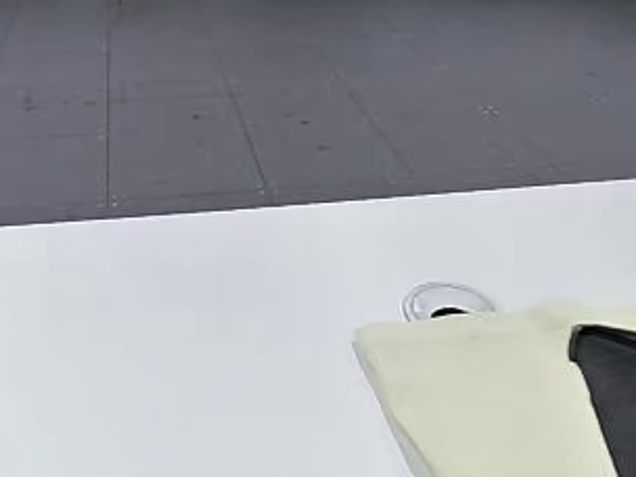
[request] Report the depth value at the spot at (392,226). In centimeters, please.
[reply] 50.3 cm, roughly.
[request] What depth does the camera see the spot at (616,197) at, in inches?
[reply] Roughly 22.0 in from the viewpoint.
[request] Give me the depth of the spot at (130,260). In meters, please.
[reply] Roughly 0.448 m.
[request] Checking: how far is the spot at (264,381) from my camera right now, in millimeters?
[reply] It's 349 mm away.
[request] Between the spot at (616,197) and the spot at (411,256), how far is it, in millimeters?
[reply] Straight line: 215 mm.
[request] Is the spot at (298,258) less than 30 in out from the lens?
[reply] yep
